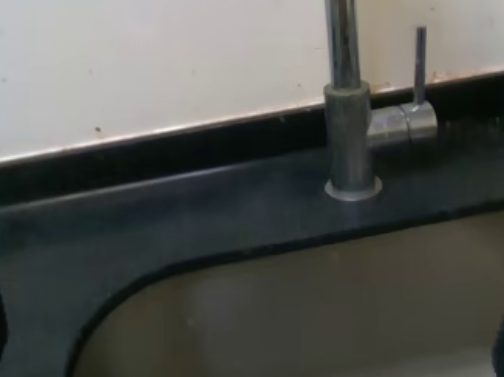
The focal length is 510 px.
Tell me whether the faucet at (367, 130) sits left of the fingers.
no
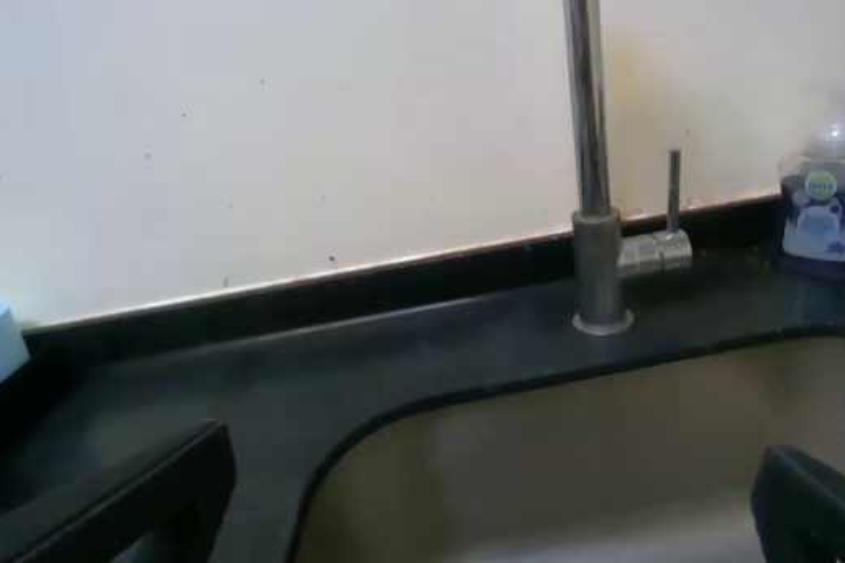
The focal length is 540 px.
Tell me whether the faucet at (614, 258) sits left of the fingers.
no
